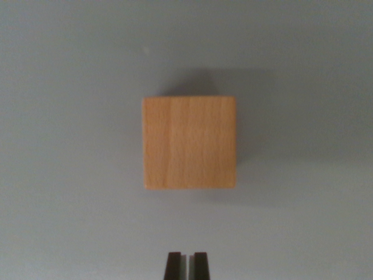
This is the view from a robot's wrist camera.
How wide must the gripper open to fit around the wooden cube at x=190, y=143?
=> 0.043m.
